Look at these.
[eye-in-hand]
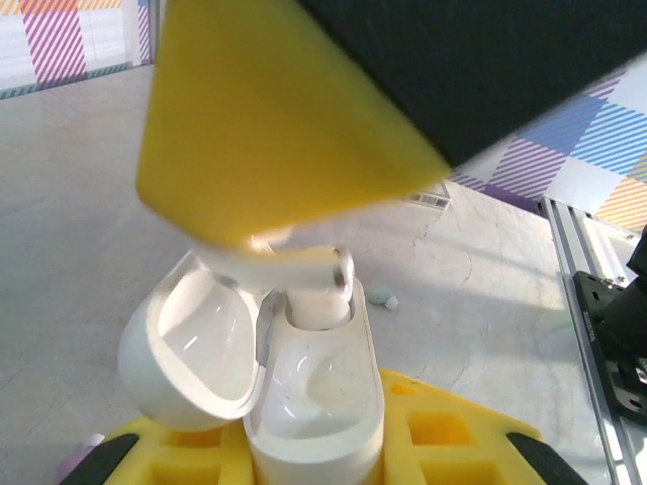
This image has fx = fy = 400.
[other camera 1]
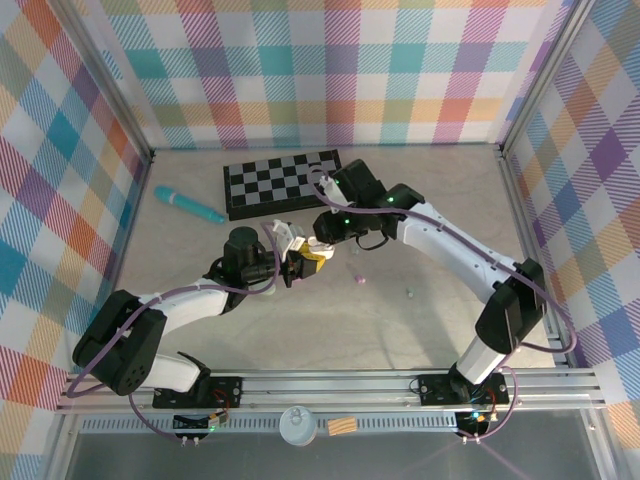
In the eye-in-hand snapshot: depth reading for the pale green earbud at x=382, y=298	14.2 inches
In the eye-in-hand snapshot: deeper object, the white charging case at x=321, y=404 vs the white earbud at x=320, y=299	The white earbud
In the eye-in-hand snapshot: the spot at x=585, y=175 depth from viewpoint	24.6 inches
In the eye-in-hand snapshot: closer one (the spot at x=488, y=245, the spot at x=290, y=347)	The spot at x=290, y=347
